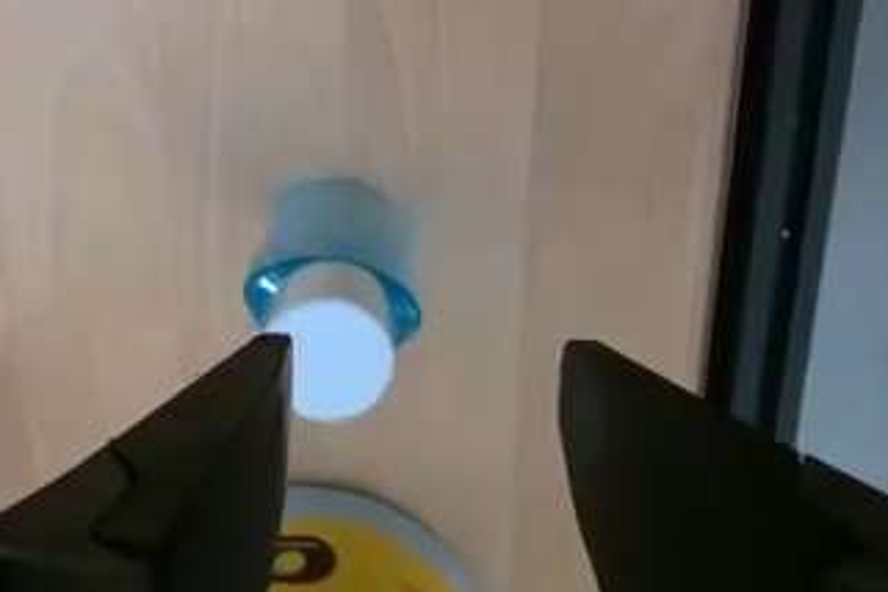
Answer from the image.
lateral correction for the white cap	12 mm left
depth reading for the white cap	149 mm
